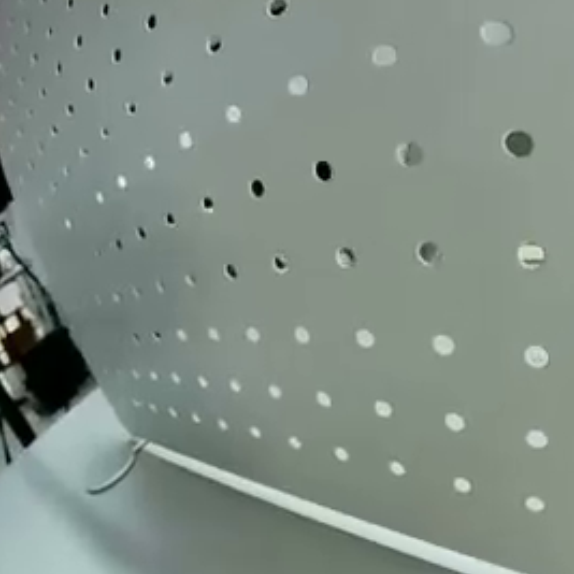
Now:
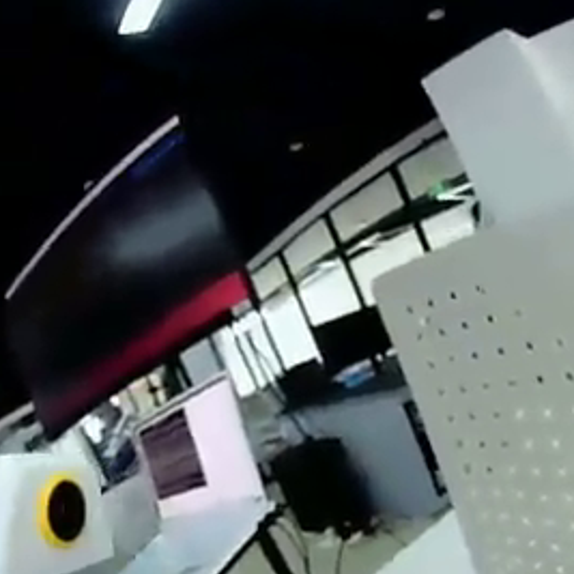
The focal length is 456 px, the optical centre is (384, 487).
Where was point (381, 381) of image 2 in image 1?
hidden
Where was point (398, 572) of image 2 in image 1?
[69, 422]
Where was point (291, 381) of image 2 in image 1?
hidden
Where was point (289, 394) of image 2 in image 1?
hidden
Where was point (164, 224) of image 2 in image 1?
out of view
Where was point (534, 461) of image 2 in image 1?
[75, 196]
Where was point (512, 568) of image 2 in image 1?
[122, 385]
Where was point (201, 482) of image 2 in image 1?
out of view
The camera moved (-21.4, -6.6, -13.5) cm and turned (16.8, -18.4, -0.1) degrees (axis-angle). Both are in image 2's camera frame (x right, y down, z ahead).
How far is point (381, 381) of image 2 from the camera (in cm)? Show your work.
Match in image 1: hidden, so can't triangulate
Estimated depth ≈ 264.6 cm
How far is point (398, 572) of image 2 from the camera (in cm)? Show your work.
Match in image 1: (69, 422)
Lens distortion: too large to triangulate
Estimated depth ≈ 65.4 cm
